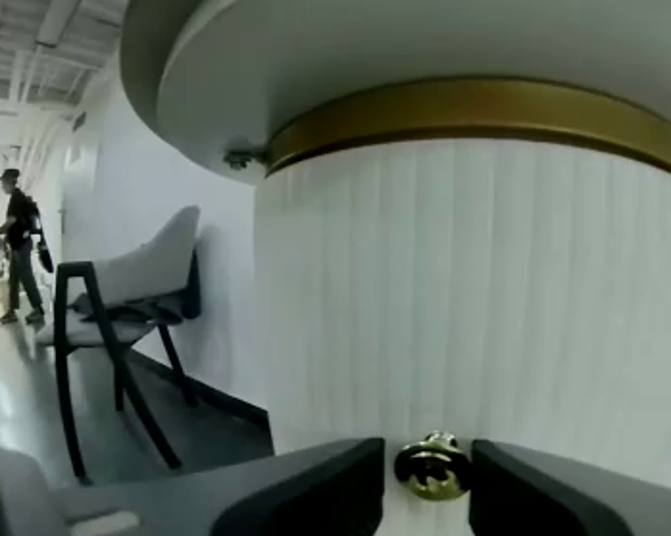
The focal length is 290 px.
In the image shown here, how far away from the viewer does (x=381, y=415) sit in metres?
0.10

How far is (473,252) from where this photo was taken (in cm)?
8.9

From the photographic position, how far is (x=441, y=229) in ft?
0.31

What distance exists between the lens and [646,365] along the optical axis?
0.06 meters

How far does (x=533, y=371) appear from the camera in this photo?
79 millimetres

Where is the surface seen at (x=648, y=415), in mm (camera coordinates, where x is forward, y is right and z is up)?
(60, 119, -58)

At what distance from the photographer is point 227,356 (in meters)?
1.07

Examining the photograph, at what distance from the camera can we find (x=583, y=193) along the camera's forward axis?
71 mm

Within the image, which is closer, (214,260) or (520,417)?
(520,417)

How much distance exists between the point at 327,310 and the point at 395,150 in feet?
0.21

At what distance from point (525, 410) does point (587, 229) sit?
0.225 ft

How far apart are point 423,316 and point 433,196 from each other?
4.2cm

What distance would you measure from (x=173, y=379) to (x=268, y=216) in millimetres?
1488

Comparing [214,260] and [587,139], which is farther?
[214,260]

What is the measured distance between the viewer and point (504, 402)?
8.2cm

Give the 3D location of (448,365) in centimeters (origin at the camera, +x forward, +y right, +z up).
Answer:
(9.2, 3.9, -3.5)

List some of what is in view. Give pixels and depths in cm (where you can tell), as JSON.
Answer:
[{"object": "small gold drawer knob", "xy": [433, 467], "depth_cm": 8.4}, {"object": "white ribbed round cabinet", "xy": [481, 314], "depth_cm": 8.7}, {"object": "gold band", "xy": [481, 114]}]
